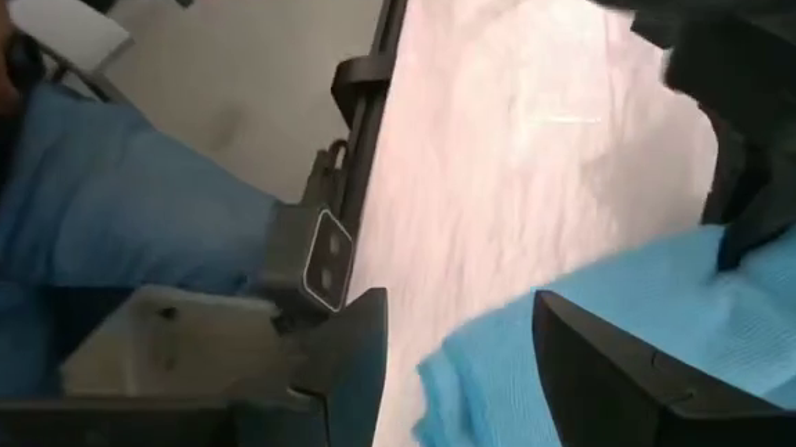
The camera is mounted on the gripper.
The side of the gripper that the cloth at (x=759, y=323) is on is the right.
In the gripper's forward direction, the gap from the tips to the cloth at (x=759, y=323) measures 8.8 cm.
